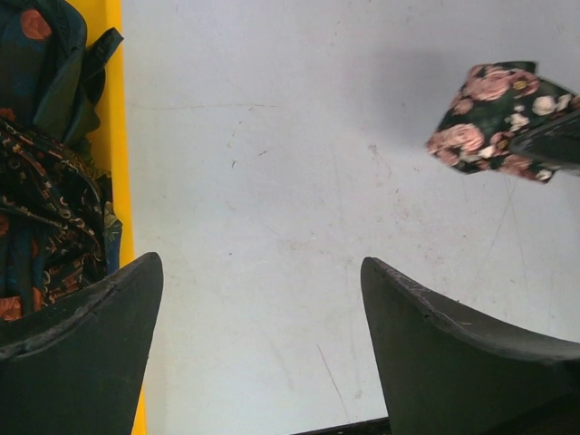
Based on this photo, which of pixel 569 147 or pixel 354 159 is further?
pixel 354 159

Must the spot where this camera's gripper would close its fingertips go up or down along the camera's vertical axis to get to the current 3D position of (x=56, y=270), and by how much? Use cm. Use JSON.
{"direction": "down", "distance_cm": 2.2}

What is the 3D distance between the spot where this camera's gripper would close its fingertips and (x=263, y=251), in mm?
216

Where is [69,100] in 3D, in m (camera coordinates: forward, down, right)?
(0.267, -0.084, -0.157)

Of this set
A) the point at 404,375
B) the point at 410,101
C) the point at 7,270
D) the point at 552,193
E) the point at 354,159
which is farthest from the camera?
the point at 552,193

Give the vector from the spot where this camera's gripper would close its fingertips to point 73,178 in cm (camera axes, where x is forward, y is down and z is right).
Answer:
(11.7, -4.6, -14.1)

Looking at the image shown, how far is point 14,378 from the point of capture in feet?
0.20

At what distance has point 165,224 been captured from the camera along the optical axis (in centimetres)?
33.9

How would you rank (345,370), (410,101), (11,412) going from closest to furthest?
(11,412) → (345,370) → (410,101)

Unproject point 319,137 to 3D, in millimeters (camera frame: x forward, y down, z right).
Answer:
(406, -83, 30)

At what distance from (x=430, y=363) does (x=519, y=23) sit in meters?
0.60

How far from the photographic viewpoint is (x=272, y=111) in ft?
1.29

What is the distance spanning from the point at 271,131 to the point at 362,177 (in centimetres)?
10.6

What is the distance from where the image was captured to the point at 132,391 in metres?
0.11

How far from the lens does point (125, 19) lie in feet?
1.19

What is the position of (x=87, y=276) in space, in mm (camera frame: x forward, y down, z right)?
(286, 45, -155)

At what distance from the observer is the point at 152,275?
0.13 metres

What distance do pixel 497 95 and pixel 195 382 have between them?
1.108ft

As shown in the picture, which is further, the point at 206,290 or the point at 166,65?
the point at 166,65

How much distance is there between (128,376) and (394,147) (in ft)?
1.25

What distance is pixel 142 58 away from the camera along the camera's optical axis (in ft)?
1.19

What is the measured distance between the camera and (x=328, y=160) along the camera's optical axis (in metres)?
0.40

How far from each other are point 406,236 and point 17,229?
34.7 cm

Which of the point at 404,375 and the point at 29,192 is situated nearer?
the point at 404,375

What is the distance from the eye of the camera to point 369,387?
0.37 metres

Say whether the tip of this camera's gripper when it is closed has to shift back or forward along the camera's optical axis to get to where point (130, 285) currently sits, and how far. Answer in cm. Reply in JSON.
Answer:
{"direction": "back", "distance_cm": 3.7}

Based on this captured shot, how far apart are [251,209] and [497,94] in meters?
0.22
